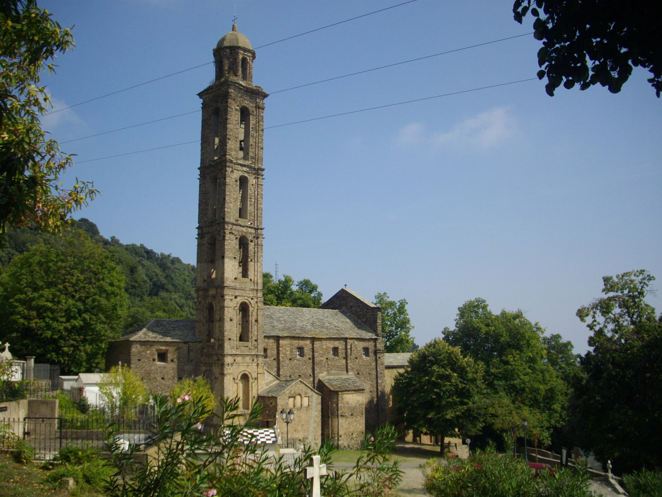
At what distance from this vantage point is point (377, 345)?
41781mm

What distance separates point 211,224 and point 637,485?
86.2ft

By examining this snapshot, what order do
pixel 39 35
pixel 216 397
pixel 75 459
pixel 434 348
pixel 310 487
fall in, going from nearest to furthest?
pixel 310 487 → pixel 39 35 → pixel 75 459 → pixel 216 397 → pixel 434 348

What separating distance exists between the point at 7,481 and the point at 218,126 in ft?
88.6

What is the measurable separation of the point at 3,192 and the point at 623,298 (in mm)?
29773

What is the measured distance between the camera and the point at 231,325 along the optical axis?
32.2 meters

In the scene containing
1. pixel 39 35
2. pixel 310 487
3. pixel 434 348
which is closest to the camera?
pixel 310 487

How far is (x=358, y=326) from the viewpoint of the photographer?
4244 centimetres

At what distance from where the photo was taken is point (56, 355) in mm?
32938

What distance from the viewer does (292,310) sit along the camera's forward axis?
132 ft

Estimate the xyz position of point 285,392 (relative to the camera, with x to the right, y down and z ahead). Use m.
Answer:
(-2.80, 8.77, 32.22)

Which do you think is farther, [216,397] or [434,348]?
[434,348]

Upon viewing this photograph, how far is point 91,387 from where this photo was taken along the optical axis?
93.7ft

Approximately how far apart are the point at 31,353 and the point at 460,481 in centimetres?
2855

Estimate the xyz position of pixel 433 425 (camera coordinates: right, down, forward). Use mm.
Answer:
(6978, 12106, 36062)

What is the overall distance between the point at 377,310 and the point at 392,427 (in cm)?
3519

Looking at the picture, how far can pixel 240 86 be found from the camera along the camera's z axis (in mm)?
34531

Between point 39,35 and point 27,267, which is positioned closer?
point 39,35

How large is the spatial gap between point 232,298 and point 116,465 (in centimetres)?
2694

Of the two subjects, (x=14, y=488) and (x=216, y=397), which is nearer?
(x=14, y=488)

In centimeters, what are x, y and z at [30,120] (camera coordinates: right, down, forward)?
(-690, -294, 1213)

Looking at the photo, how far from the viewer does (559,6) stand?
664 centimetres

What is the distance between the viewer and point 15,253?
71.4 metres
